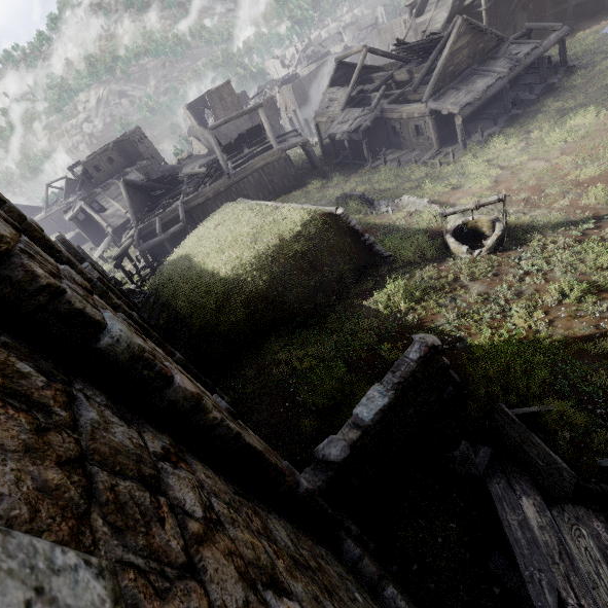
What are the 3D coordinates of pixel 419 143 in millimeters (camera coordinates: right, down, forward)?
(8600, -11977, 25010)

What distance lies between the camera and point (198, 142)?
69.3m

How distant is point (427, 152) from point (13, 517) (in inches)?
1106

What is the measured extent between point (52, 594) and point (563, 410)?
27.8 feet

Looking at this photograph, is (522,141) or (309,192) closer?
(522,141)

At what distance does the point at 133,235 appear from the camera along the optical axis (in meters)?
28.5

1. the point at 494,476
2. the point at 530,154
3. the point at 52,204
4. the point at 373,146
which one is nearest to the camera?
the point at 494,476

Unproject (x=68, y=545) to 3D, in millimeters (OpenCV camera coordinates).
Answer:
(-669, 687, 912)

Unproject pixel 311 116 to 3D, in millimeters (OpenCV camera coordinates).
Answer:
(1298, -34890, 62459)

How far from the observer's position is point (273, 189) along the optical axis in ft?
92.8

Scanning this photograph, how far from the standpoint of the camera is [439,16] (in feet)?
107

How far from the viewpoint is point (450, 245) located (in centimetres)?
1293

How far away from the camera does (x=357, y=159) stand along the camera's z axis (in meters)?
31.2

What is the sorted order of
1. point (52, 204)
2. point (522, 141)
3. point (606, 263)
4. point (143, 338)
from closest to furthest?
point (143, 338) < point (606, 263) < point (522, 141) < point (52, 204)

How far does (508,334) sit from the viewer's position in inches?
321

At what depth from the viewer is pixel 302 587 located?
213 centimetres

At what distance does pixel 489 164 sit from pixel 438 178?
2.74 m

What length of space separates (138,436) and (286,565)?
1.37m

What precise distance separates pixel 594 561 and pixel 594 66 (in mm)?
31013

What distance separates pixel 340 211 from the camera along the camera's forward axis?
1271cm

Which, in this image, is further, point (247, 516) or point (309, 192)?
point (309, 192)

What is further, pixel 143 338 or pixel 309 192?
pixel 309 192

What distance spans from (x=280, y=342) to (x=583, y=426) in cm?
778
